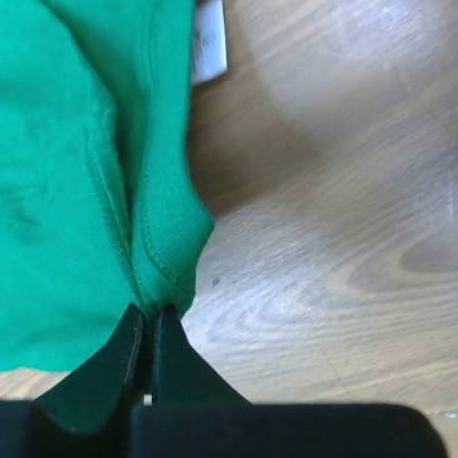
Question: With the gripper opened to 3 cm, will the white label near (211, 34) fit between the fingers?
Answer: Yes

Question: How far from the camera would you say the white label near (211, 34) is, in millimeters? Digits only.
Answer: 187

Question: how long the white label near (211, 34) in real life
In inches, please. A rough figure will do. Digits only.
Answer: 1

